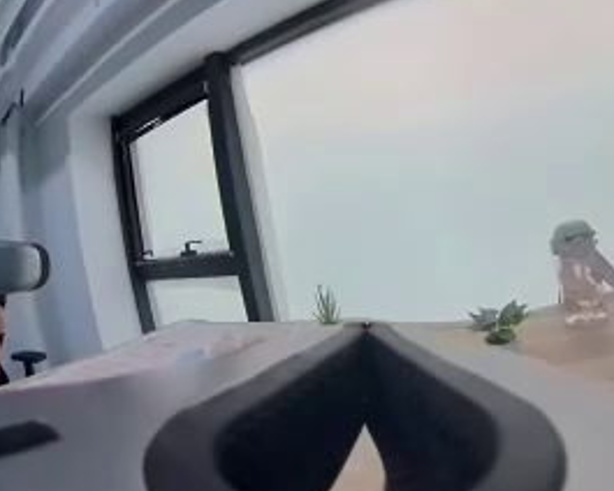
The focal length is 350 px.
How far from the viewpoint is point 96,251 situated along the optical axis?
73.61 inches

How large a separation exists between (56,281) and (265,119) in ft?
5.822

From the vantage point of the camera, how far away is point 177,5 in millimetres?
1131

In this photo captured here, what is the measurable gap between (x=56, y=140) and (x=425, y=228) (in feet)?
7.095

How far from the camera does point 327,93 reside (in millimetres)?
1218

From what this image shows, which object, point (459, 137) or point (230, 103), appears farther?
point (230, 103)

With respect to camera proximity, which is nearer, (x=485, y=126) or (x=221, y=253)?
(x=485, y=126)

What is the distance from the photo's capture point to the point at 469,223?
102.3 cm

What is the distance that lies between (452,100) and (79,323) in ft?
7.330

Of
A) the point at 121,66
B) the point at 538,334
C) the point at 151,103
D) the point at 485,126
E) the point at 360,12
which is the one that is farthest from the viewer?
the point at 151,103

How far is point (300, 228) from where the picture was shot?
4.623ft

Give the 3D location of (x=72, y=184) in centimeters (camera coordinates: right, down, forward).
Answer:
(-129.7, -27.5, 178.7)

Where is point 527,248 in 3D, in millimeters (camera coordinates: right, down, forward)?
(653, 38, 937)

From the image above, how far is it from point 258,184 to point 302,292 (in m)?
0.487

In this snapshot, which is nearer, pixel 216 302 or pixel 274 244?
pixel 274 244

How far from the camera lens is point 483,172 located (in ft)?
3.164

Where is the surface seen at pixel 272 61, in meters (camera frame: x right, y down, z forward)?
(-0.166, -0.758, 1.332)

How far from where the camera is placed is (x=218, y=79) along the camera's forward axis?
139.3 cm

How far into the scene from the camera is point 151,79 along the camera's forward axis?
1548 millimetres

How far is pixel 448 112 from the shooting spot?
98.2 centimetres

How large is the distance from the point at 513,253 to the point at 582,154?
14.41 inches

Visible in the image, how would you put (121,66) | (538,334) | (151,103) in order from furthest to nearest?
1. (151,103)
2. (121,66)
3. (538,334)

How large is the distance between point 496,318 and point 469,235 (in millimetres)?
556
